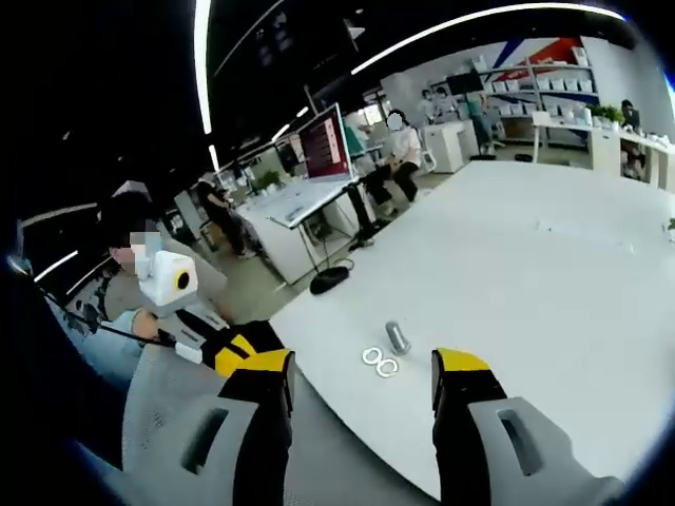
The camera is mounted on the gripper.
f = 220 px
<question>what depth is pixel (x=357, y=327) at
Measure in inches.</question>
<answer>17 inches.</answer>
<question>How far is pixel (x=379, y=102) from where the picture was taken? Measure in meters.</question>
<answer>4.41 meters.</answer>
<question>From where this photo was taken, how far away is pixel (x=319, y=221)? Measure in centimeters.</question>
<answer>292 centimeters.</answer>
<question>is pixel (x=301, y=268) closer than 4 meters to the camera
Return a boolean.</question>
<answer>True</answer>
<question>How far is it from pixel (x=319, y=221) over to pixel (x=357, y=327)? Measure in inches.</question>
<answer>102 inches.</answer>
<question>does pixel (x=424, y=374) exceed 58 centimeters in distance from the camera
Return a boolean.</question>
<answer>False</answer>
